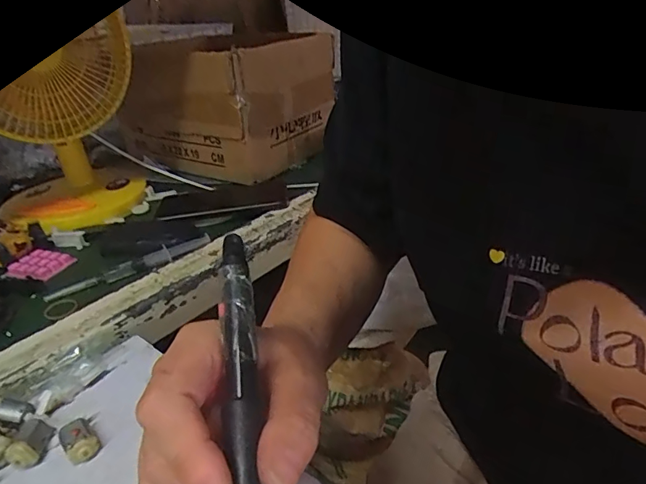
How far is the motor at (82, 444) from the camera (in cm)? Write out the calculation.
Opposite edges: (69, 422), (90, 460)
True size ≈ 2.9 cm
Size in pixels = √((90 − 69)² + (460 − 422)²) = 43 px
Focal length ≈ 470 px
Depth = focal length × true size / size in pixels = 470 × 2.9 / 43 = 31.7 cm
